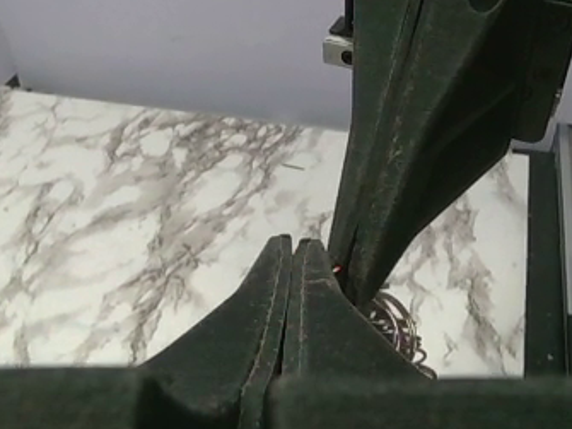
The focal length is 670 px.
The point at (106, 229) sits twenty-seven inches from the camera.
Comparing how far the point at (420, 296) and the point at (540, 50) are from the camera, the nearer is the point at (540, 50).
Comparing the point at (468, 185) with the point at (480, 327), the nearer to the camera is the point at (468, 185).
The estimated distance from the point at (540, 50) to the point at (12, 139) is thirty inches.
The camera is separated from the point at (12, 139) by thirty-three inches.
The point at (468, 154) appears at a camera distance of eight inches.
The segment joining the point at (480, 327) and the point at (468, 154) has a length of sixteen inches.
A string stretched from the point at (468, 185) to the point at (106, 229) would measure twenty-two inches.
